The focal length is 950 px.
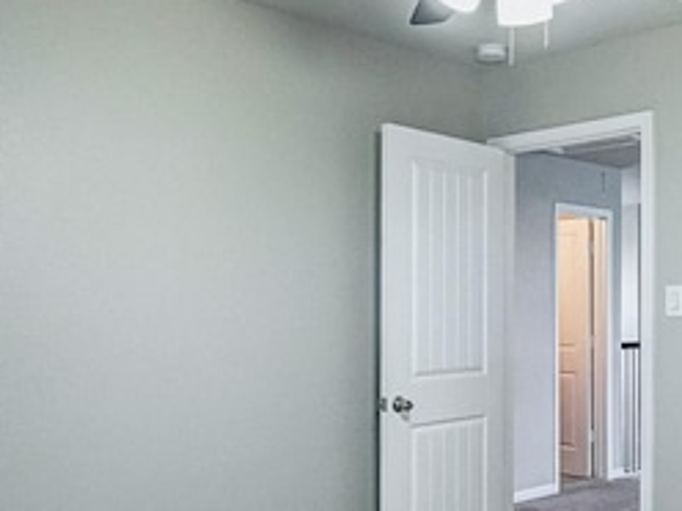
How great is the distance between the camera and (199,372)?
11.1 feet

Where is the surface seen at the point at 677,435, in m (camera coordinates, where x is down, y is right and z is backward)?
(0.70, 1.30, -3.54)

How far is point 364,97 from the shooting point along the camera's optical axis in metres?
3.91

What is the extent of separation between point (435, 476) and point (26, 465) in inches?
65.2

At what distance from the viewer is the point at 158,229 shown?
3.28 metres

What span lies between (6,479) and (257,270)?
1091mm

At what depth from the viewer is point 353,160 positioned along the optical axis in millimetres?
3852

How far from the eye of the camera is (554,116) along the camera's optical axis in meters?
4.06

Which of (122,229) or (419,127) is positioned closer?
(122,229)

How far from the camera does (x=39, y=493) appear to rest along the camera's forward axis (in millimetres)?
3005

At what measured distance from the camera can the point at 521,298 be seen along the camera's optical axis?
627 centimetres

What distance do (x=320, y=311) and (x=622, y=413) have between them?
13.8 ft

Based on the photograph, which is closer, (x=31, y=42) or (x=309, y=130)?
(x=31, y=42)

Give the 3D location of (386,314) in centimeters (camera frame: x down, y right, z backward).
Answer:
(23, 19, -376)

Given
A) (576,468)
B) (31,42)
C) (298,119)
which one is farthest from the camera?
(576,468)

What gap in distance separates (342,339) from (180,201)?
0.89 metres

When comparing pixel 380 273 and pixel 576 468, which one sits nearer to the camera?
pixel 380 273

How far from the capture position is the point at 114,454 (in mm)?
3167

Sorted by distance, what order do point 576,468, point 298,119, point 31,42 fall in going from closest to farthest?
point 31,42 < point 298,119 < point 576,468

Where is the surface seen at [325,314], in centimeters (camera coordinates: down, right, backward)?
(23, -5, -375)

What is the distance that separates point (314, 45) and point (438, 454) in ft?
5.71

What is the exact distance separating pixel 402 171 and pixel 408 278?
44 cm

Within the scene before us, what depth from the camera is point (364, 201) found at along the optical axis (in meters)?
3.88
